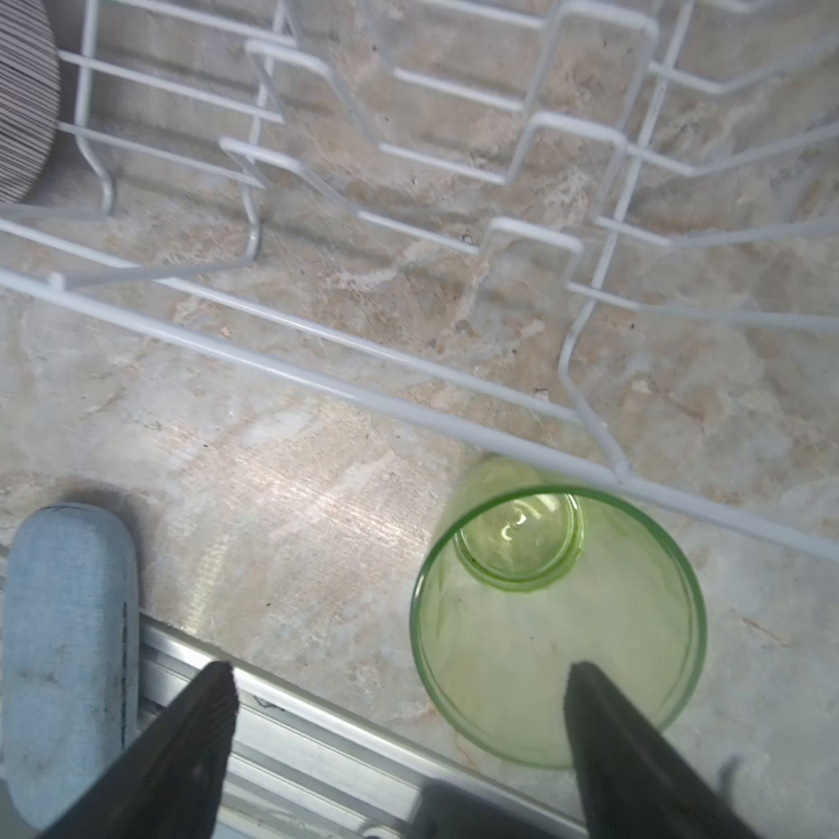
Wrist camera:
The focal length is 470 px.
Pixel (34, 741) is 0.038 metres above the work surface.
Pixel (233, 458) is 0.000 metres above the work surface.
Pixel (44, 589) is 0.033 metres above the work surface.
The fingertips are 0.135 metres off the work surface.
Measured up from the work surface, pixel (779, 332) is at 0.000 metres.
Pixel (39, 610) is 0.034 metres above the work surface.
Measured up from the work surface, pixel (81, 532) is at 0.025 metres.
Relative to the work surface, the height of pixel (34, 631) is 0.034 metres.
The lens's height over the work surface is 0.220 metres.
